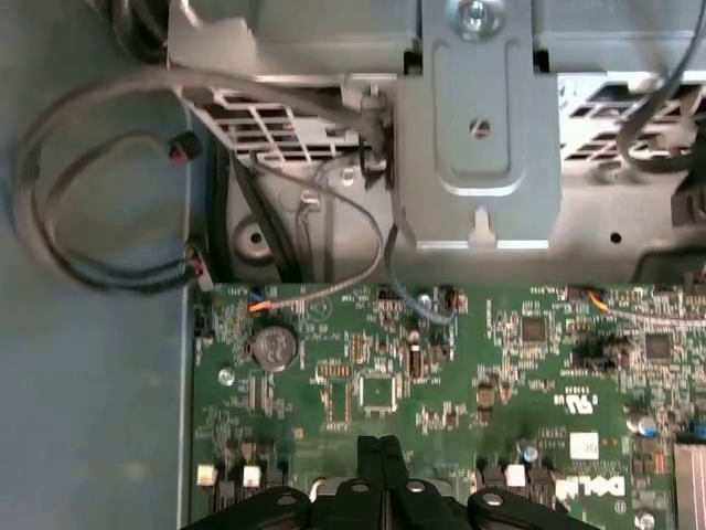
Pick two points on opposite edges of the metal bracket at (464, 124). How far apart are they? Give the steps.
Physical span ~ 4.9 cm
Edge pixels: (395, 124), (557, 124)
Apparent span = 557 - 395 = 162 px
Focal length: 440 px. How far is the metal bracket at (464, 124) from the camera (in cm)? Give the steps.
Distance from the camera = focal length * physical span / apparent span = 440 * 4.9 / 162 = 13.3 cm
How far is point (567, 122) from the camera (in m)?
0.168
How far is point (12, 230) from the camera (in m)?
0.106
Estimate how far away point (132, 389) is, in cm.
16.1
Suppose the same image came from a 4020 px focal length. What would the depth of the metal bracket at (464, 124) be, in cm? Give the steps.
Distance from the camera = focal length * physical span / apparent span = 4020 * 4.9 / 162 = 121.6 cm
